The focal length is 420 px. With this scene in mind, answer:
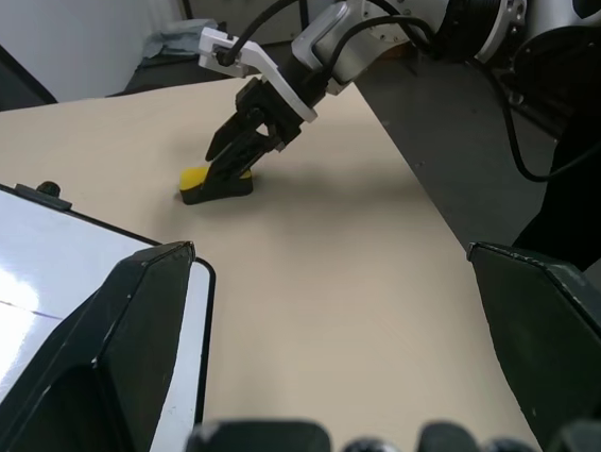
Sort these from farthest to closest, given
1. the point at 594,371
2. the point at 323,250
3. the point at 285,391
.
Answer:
the point at 323,250
the point at 285,391
the point at 594,371

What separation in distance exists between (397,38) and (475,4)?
0.059m

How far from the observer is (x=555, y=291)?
0.233 ft

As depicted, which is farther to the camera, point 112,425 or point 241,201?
point 241,201

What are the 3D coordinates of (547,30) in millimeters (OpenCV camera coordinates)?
(180, -143, 299)

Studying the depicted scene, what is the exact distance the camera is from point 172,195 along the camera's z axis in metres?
0.426

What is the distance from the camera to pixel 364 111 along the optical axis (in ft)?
1.697

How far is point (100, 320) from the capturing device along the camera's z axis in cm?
6.3

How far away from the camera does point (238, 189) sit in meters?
0.403

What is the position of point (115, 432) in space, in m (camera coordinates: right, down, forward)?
(-0.028, 0.031, 0.063)

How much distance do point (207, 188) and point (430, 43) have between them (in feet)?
0.755

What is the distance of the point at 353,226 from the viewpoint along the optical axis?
0.357 m

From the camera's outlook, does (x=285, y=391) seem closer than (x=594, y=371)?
No

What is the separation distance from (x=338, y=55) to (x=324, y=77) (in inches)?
0.86

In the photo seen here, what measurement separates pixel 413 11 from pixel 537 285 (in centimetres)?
28.4

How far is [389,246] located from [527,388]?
0.258 metres

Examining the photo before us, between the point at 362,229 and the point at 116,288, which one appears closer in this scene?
the point at 116,288

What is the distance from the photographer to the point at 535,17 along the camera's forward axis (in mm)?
305

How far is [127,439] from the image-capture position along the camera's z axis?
0.065 m

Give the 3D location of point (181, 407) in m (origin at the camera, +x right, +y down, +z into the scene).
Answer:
(-0.064, 0.098, 0.223)

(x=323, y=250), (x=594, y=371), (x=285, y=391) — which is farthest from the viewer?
(x=323, y=250)

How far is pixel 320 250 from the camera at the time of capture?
0.338 meters

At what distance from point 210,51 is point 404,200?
20.7 cm
